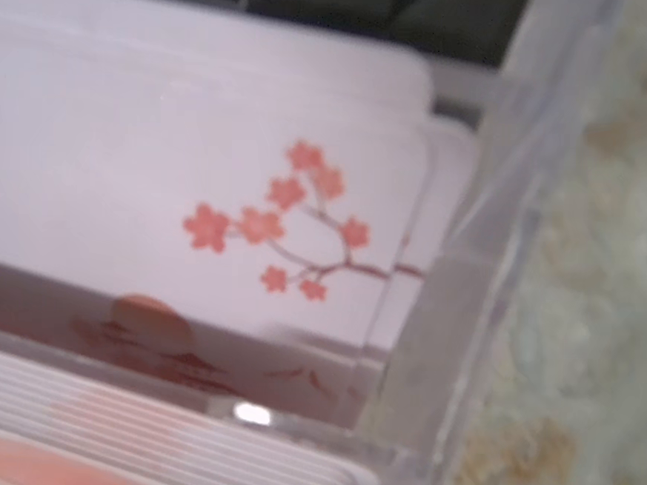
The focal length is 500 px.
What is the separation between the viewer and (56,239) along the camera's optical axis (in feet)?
0.232

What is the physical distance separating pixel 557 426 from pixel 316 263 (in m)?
0.069

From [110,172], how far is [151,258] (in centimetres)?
1.3

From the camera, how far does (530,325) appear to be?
105 mm

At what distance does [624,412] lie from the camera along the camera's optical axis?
10.4 cm

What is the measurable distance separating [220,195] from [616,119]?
0.082m

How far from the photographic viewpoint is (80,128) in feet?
0.200

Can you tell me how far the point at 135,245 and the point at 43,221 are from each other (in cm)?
1.4

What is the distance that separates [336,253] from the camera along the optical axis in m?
0.065

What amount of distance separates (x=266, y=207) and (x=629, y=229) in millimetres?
79

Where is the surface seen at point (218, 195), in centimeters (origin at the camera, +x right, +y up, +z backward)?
(-1.3, 0.5, -6.3)

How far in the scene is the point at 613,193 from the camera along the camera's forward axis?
0.350 ft

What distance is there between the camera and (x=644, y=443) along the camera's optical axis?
10.3 cm

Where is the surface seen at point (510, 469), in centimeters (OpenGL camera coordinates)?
(3.8, -4.4, -10.3)

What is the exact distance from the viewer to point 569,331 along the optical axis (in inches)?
4.13

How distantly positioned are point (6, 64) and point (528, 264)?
93 millimetres

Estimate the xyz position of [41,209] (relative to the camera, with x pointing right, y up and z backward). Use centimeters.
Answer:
(-4.0, 0.4, -6.8)

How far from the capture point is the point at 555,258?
10.6cm
